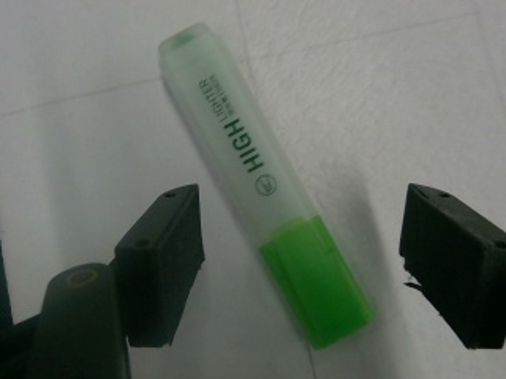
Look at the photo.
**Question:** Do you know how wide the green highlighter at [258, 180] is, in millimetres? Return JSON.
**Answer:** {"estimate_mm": 24}

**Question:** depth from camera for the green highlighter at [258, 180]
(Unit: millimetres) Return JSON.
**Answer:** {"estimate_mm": 115}

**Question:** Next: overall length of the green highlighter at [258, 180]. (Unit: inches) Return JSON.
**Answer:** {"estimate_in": 4.6}

